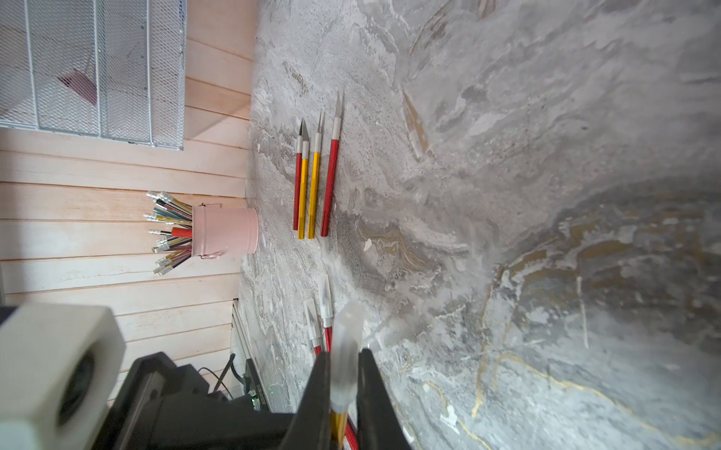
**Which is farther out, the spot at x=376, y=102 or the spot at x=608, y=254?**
That would be the spot at x=376, y=102.

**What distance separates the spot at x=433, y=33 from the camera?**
Looks like 160 mm.

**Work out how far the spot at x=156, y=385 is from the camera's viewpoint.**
About 122 mm.

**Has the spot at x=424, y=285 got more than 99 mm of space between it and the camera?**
yep

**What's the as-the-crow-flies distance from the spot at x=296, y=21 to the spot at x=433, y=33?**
About 268 mm.

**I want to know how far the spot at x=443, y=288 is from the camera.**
154 mm, roughly.

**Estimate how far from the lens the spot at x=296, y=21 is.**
Estimated at 347 mm.

